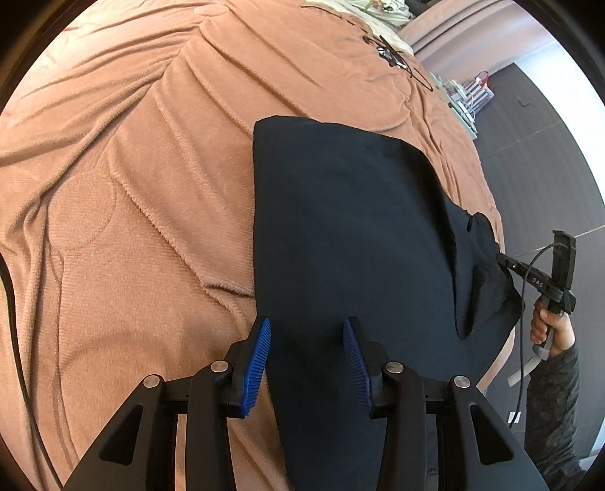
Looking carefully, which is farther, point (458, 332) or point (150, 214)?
point (458, 332)

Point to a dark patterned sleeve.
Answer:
(556, 407)

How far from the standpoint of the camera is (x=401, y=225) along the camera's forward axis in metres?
0.174

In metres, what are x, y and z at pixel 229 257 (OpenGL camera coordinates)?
(-0.041, 0.002, -0.127)

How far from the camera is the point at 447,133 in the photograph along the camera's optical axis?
0.395 m

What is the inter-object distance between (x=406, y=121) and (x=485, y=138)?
1.426m

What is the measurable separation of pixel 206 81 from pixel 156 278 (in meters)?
0.164

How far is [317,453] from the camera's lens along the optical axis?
10.7 cm

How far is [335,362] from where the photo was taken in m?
0.124

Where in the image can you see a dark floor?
(536, 150)

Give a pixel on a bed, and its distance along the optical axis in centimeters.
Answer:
(125, 196), 10.1 centimeters

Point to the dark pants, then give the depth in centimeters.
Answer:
(355, 234), 14.9 centimeters

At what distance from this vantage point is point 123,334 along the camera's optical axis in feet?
0.286

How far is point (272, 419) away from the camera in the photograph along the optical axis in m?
0.113

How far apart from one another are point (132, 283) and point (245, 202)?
8.4 centimetres

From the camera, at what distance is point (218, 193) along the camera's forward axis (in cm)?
13.3

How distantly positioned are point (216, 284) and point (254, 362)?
50 mm

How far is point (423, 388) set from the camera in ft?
0.198

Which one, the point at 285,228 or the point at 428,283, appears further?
the point at 428,283

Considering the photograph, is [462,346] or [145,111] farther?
[462,346]

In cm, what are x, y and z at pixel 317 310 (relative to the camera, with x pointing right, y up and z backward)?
(0.8, -2.8, -12.7)
